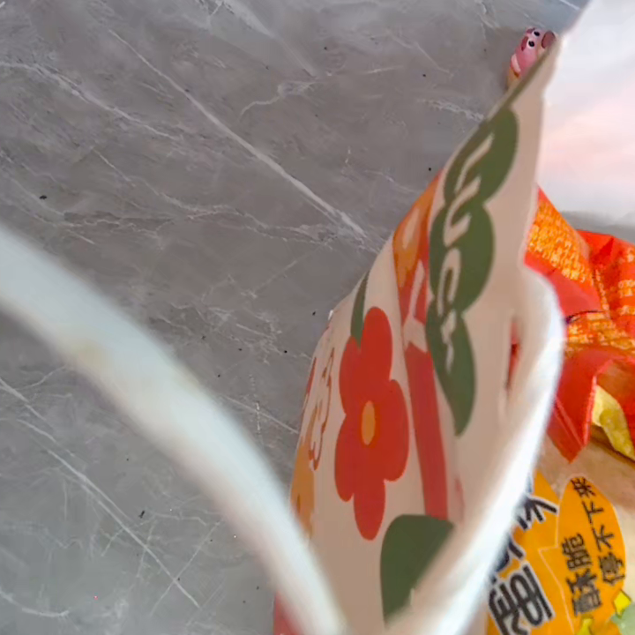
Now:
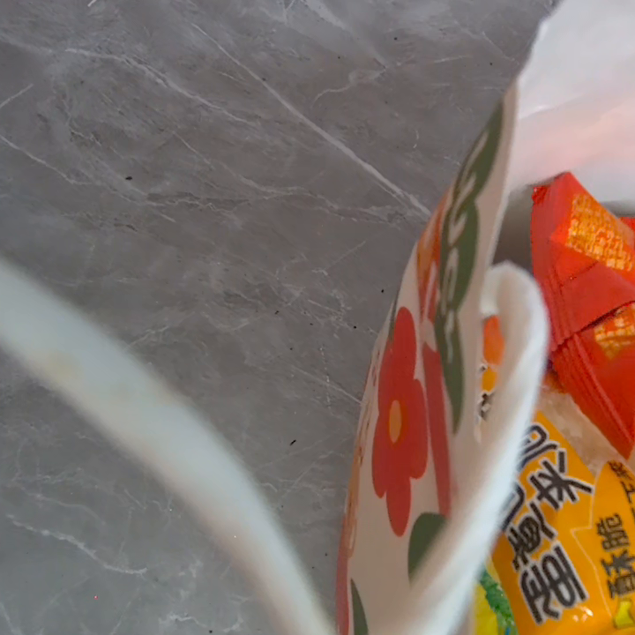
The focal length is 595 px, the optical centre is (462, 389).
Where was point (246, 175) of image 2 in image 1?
[169, 193]
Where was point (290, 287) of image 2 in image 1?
[217, 310]
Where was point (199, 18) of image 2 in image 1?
[117, 25]
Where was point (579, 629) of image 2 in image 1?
moved
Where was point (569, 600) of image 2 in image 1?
moved
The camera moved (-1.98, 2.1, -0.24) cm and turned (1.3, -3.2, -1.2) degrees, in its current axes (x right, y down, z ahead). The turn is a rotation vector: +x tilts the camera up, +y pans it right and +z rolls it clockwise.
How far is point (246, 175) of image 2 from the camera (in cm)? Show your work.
In image 1: (169, 193)
Lens distortion: small, but non-square pixels can throw off triangulation
Depth by eye ~ 39.6 cm
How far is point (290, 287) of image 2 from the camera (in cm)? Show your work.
In image 1: (217, 310)
Lens distortion: small, but non-square pixels can throw off triangulation
Depth by eye ~ 37.5 cm
